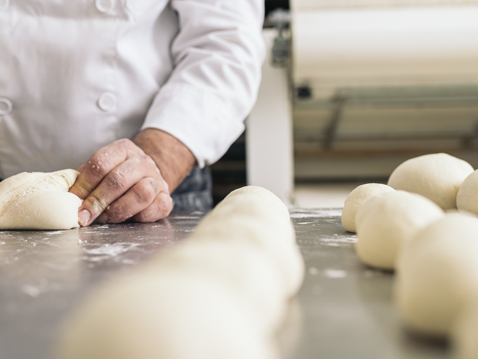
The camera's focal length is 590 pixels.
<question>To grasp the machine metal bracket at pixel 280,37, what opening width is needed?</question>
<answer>Edge to edge, the machine metal bracket at pixel 280,37 spans 3.6 cm.</answer>
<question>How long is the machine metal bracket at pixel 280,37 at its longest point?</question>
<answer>End to end, the machine metal bracket at pixel 280,37 spans about 12.6 cm.</answer>
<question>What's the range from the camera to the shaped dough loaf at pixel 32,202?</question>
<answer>The camera sees the shaped dough loaf at pixel 32,202 at a depth of 71.3 cm.</answer>
